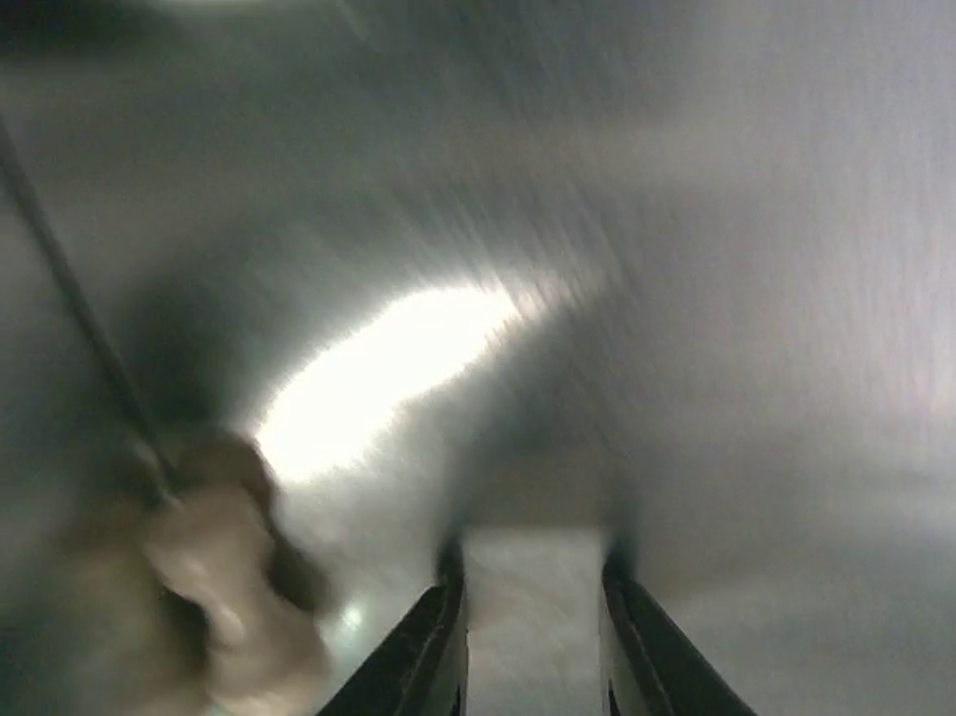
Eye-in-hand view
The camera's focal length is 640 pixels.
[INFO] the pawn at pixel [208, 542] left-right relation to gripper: Left
